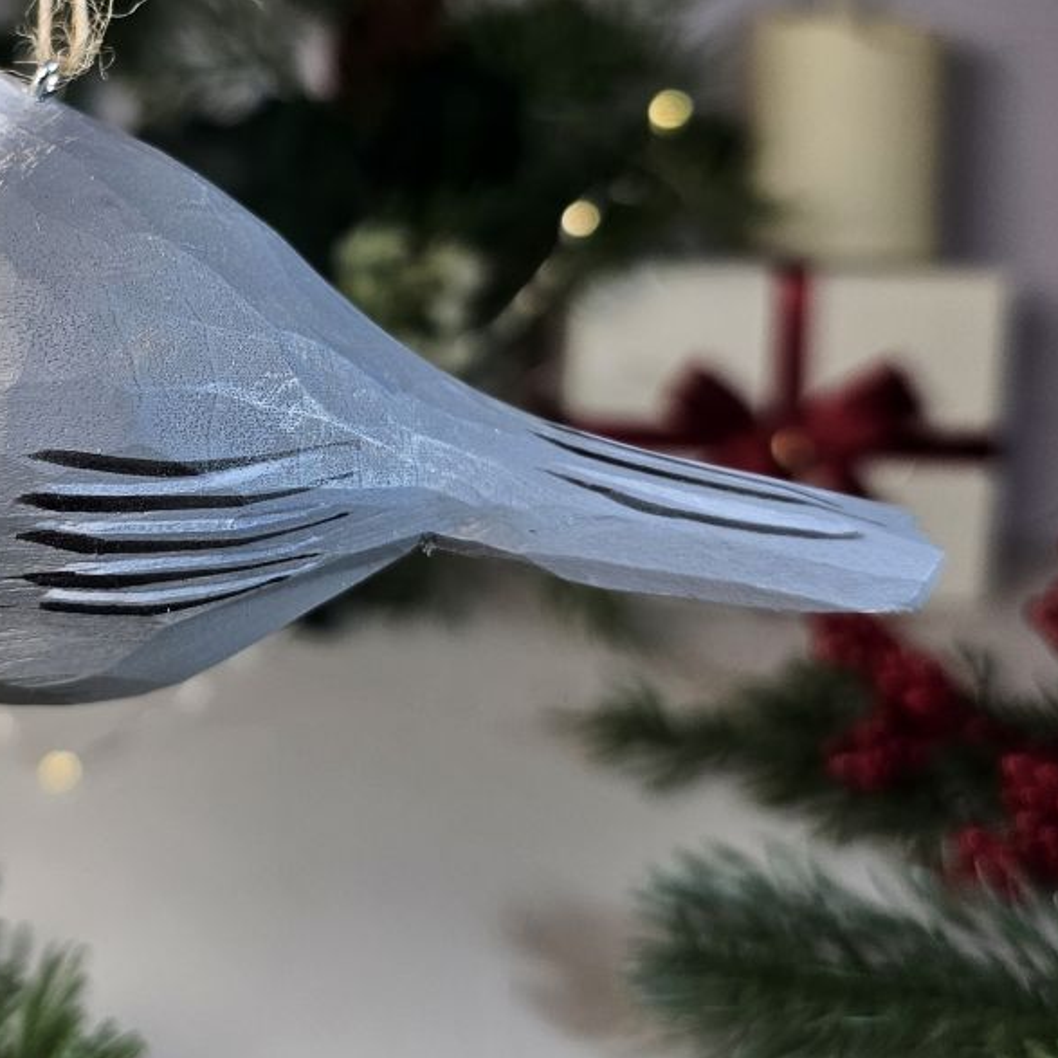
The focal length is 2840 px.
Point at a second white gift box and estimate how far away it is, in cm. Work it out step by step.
Position in the image: (813, 384)
Edges: (568, 321), (997, 429)
Size in the image = √((997 − 568)² + (429 − 321)²) = 442 px
Actual size ≈ 9.0 cm
Depth = focal length × actual size / size in the image = 2840 × 9.0 / 442 = 57.8 cm
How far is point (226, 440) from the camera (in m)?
0.366
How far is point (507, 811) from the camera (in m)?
0.514
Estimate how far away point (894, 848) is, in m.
0.493
